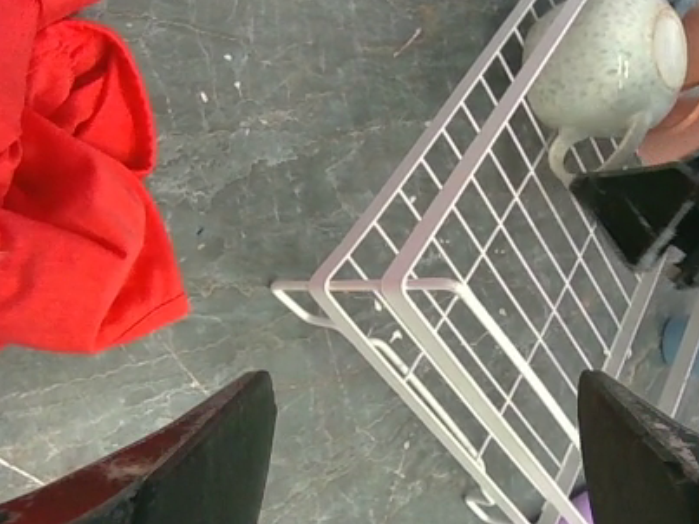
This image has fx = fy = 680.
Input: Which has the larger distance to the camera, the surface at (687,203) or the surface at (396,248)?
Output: The surface at (396,248)
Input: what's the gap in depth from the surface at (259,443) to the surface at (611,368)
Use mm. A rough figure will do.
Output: Roughly 375 mm
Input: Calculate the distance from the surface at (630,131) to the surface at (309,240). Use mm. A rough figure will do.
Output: Roughly 217 mm
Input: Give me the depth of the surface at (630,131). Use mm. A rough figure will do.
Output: Roughly 422 mm
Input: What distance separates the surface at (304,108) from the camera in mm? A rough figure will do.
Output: Roughly 393 mm
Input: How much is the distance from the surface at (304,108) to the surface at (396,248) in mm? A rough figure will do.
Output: Roughly 104 mm
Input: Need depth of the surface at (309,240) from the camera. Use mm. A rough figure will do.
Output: Roughly 393 mm
